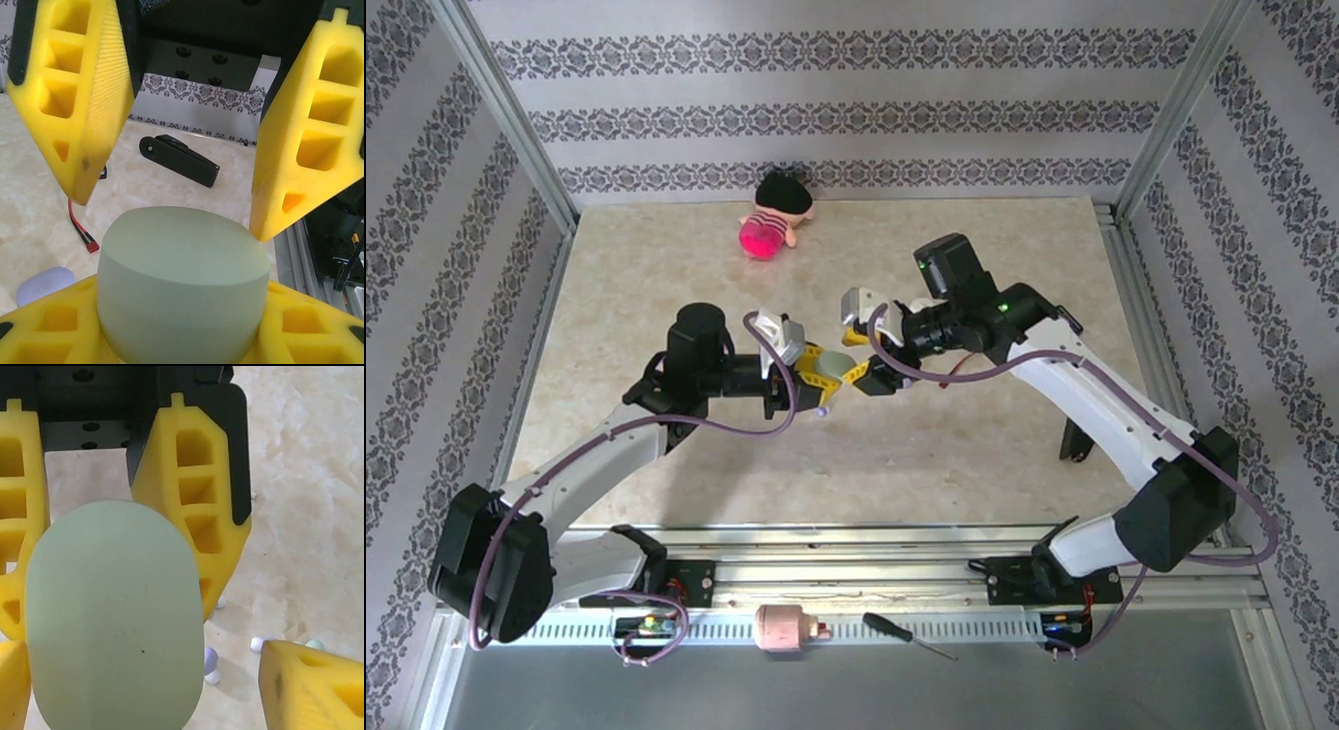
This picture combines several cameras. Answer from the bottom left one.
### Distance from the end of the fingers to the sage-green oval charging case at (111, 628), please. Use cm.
1.6 centimetres

